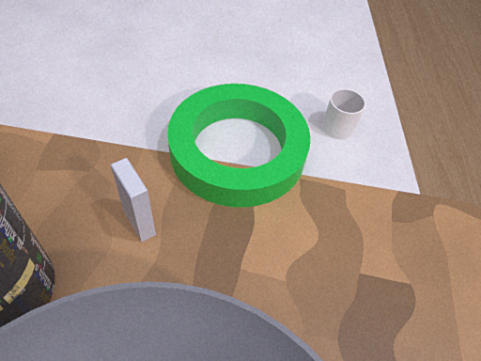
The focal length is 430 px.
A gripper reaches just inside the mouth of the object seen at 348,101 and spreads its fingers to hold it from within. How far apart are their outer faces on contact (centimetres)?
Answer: 2.8
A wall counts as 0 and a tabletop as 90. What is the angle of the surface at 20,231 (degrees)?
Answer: 0
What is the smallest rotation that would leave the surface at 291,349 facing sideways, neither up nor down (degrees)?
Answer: 26
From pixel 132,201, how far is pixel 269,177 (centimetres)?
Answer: 10.5
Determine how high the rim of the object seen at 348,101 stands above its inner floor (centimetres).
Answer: 3.0
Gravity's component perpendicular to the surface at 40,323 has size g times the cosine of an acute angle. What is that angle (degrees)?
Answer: 63
